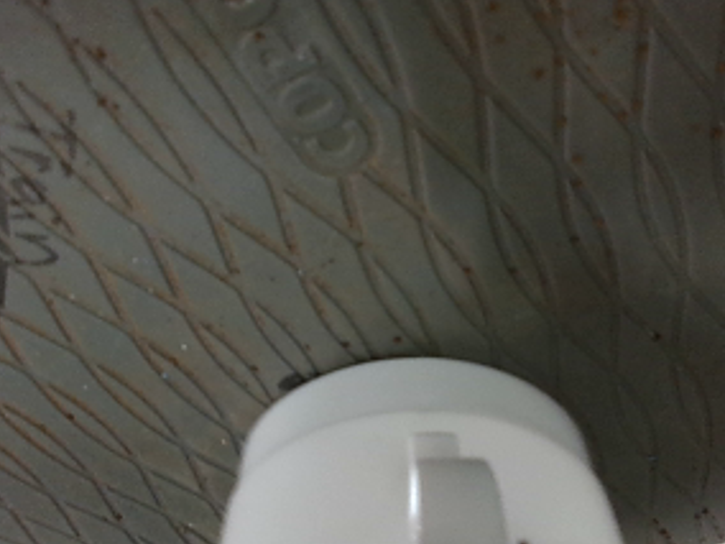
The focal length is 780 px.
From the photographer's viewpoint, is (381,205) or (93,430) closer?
(381,205)

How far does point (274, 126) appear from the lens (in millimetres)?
99

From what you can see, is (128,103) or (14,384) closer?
(128,103)

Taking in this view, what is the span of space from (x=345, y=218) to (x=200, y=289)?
0.026 meters

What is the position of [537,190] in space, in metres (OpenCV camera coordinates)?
(0.024, -0.011, 0.105)

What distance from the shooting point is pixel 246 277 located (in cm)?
11.6

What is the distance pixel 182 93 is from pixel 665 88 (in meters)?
0.059

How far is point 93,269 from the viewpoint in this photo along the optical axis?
114 mm

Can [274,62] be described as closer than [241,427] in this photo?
Yes

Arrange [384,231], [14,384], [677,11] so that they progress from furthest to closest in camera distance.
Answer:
[14,384] → [384,231] → [677,11]

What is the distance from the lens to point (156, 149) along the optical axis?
0.101 m

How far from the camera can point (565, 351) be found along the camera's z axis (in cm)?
12.5

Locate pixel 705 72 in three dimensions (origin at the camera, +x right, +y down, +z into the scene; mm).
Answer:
(41, -24, 94)

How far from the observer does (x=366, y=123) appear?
0.098m

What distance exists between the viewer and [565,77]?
9.4cm

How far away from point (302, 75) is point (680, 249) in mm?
59

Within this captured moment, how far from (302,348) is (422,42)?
54 millimetres

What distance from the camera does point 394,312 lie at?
0.120 meters

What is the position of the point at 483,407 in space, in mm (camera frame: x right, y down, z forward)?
(19, 22, 124)

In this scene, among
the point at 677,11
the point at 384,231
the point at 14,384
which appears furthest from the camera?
the point at 14,384

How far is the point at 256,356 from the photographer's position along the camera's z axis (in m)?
0.127

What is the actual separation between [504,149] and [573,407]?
0.178 feet

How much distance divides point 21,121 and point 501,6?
60 mm
